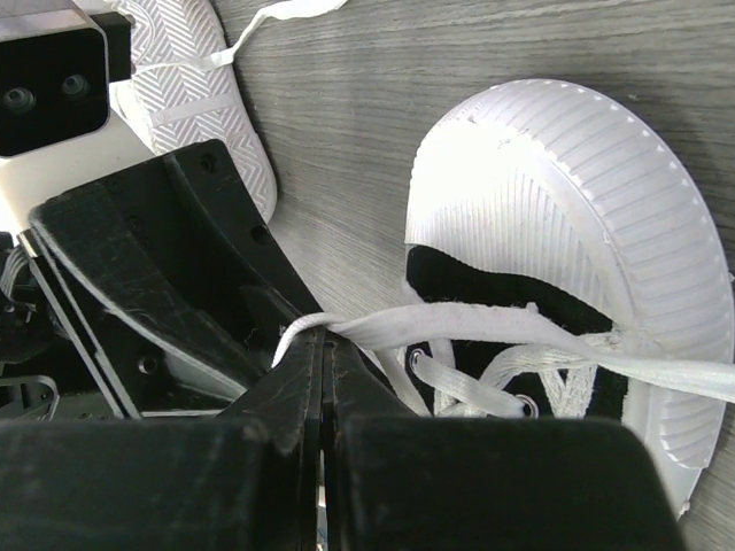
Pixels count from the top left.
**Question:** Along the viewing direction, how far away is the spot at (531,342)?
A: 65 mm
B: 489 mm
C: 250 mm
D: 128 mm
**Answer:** D

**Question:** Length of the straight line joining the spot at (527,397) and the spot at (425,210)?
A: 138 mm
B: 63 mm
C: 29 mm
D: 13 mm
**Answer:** B

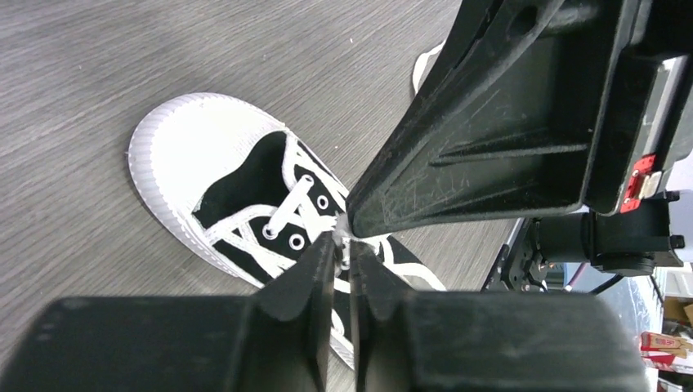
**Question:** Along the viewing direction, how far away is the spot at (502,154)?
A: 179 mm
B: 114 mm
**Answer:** B

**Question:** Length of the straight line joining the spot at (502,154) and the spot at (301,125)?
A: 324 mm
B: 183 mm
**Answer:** B

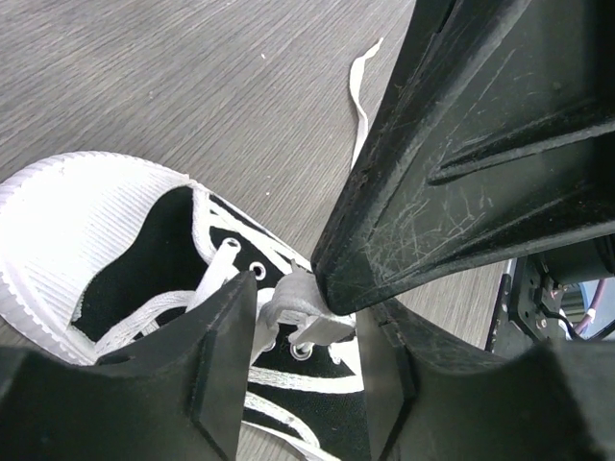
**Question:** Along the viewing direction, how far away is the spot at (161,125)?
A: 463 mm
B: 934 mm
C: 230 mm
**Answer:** C

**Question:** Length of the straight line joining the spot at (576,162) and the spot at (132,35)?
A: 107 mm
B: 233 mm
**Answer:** B

